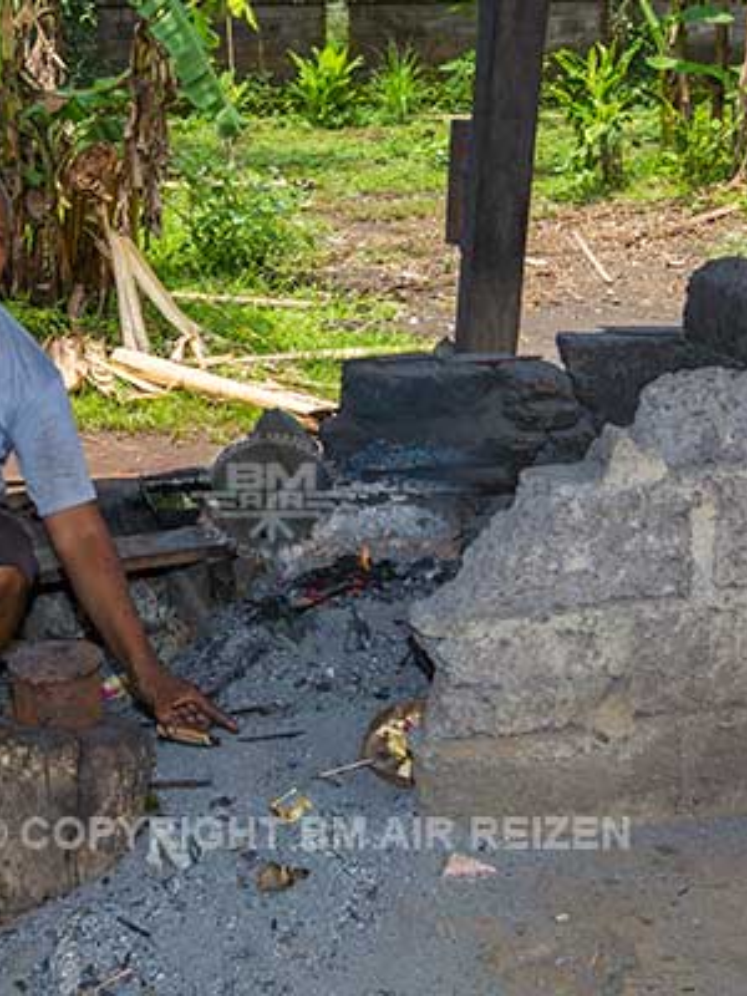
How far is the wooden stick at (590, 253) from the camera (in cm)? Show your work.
Opposite edges: (570, 229), (610, 283)
Physical size ≈ 41.5 cm
Apparent size = √((610 - 570)² + (283 - 229)²) = 67 px
Focal length ≈ 1650 px
Distance = focal length × physical size / apparent size = 1650 × 41.5 / 67 = 1022.0 cm
